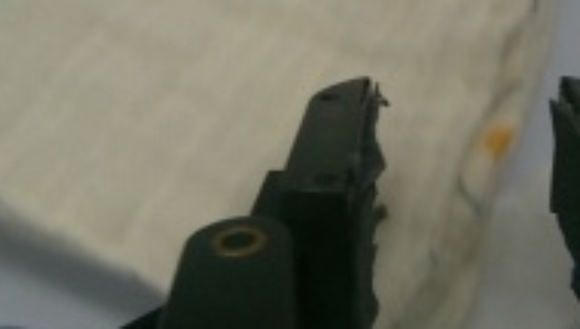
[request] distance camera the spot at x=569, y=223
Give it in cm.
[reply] 8.9 cm.
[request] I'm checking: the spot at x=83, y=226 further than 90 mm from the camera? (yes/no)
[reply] Yes.
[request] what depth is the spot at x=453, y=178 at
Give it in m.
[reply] 0.122 m.
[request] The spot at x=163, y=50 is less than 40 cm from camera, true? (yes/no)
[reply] Yes.
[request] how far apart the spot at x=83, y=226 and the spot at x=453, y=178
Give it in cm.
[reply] 8.0 cm.
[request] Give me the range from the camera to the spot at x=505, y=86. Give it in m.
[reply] 0.133 m.
